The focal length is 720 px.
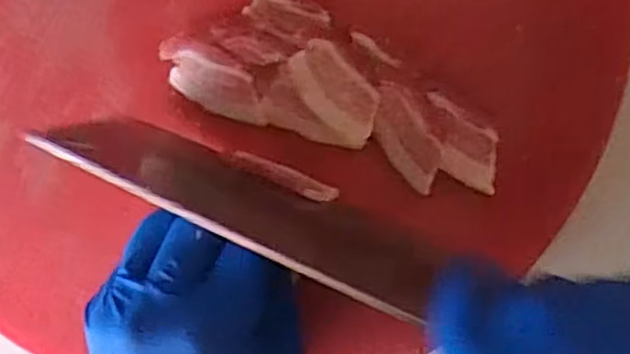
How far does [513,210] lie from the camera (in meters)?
0.348

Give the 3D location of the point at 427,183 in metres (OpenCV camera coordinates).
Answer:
(0.054, 0.003, 0.348)

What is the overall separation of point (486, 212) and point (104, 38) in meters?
0.212

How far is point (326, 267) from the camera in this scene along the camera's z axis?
359mm

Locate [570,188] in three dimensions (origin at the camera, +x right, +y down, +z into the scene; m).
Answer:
(0.122, 0.005, 0.345)

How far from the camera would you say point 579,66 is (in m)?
0.340

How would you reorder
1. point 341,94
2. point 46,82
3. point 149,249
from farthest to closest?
point 46,82
point 341,94
point 149,249

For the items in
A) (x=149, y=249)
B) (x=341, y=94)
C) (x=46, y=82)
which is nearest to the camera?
(x=149, y=249)

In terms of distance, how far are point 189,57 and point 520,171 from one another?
0.556 feet

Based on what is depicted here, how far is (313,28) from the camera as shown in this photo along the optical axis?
0.349m

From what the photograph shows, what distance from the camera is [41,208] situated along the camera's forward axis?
15.18 inches

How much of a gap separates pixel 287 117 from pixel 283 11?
52 mm

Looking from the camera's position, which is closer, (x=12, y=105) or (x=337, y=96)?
(x=337, y=96)

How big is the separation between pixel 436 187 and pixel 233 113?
0.106 metres

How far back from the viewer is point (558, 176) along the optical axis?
1.133 feet

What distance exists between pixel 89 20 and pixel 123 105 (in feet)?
0.152

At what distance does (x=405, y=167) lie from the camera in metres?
0.347

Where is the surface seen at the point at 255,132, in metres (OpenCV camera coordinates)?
(-0.030, -0.022, 0.364)

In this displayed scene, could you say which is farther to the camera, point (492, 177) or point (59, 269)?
point (59, 269)

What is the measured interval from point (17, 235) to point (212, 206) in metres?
0.115

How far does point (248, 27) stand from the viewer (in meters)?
0.352

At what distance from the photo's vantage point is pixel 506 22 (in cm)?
34.8

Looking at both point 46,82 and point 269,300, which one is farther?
point 46,82
